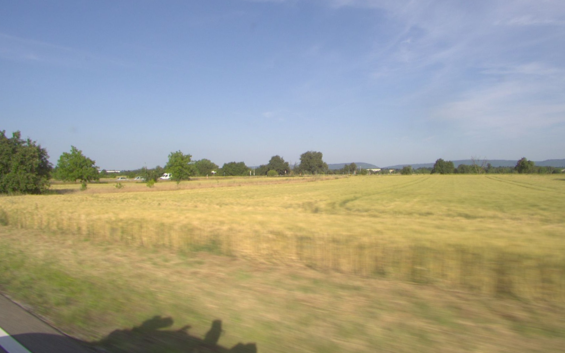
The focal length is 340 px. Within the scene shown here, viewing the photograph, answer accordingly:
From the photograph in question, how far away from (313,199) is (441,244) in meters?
16.0

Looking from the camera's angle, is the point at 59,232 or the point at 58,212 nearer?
the point at 59,232

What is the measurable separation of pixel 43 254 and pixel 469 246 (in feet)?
26.5

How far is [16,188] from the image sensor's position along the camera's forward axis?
2611 cm

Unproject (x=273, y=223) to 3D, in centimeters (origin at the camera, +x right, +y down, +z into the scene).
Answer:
(-19, 102, 775)

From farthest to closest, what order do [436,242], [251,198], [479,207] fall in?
[251,198] → [479,207] → [436,242]

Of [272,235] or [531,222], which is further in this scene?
[531,222]

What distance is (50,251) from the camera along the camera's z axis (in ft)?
24.2

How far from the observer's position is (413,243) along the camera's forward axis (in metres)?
5.80

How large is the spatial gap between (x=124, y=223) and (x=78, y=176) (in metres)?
71.2

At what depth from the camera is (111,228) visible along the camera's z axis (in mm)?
9438

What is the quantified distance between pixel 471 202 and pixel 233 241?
15111 mm

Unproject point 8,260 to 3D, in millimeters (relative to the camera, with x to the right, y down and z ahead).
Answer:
(-5322, 1565, 6641)

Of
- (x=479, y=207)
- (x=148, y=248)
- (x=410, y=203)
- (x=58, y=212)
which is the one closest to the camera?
(x=148, y=248)

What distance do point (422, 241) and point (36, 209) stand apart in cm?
1328

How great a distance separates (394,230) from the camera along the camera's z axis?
7.65 metres

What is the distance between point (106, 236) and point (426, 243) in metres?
8.37

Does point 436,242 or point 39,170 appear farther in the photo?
point 39,170

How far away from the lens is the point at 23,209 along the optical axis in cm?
1277

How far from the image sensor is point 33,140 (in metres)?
29.3

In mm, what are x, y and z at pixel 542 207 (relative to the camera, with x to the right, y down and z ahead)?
(11997, 1387, 15637)

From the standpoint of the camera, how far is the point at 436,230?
330 inches

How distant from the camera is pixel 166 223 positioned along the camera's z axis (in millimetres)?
8299
